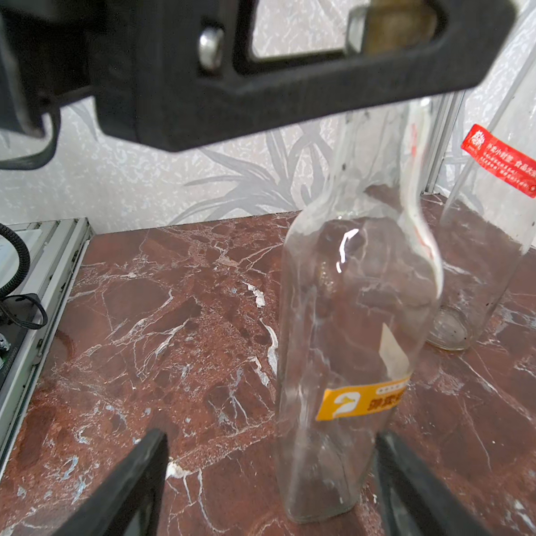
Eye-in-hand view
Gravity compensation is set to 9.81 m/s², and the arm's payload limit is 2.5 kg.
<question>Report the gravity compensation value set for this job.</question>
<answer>9.81 m/s²</answer>
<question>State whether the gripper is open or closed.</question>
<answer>It is open.</answer>
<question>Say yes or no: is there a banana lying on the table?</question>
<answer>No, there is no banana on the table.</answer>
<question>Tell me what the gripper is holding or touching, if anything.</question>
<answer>The gripper does not appear to be gripping anything, though a clear glass bottle stands between its fingers and the camera's far view.</answer>
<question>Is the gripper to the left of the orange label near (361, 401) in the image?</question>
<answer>yep</answer>
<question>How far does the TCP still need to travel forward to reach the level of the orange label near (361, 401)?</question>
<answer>3.1 centimetres</answer>
